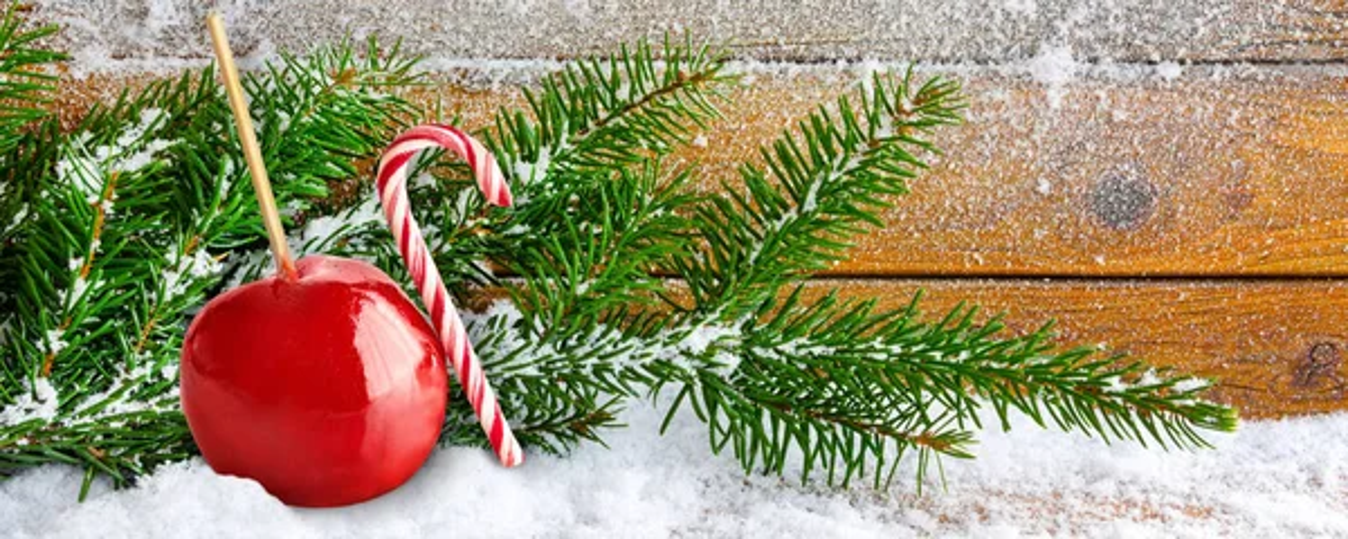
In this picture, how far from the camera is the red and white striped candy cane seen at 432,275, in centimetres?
59.6
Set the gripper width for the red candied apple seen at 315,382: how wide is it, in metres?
0.076
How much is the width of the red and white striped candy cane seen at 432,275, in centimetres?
3.7
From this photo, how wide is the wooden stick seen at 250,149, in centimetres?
0.4
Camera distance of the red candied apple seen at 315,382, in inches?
21.6
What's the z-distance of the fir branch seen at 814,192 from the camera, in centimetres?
63.3
